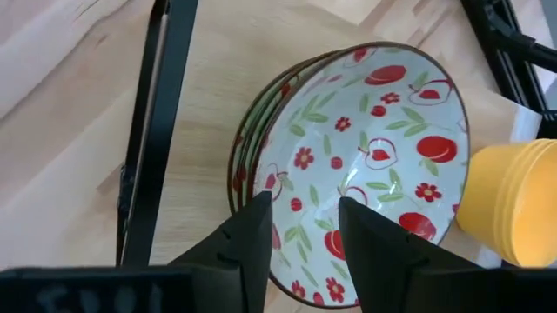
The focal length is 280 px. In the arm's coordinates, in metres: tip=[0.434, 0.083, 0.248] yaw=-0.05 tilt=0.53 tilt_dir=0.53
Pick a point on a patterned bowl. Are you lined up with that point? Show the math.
Patterned bowl: at (366, 134)
Spot straight below the gripper: (199, 164)
Error right in the image ≈ 0.064 m
Error up in the image ≈ 0.030 m
Image right, in the arm's axes = (cos(yaw), sin(yaw)) = (cos(-0.05), sin(-0.05)) = (0.999, -0.050)
Image up, in the arm's axes = (-sin(yaw), cos(yaw)) = (0.050, 0.999)
Move = error right * image right + error up * image up = 0.064 * (0.999, -0.050) + 0.030 * (0.050, 0.999) = (0.065, 0.027) m
Target = tip + move = (0.434, 0.083) + (0.065, 0.027) = (0.499, 0.110) m
Length of the move = sqrt(0.065^2 + 0.027^2) = 0.070 m
Lined up (within 0.02 m)? 0.070 >= 0.02, so no
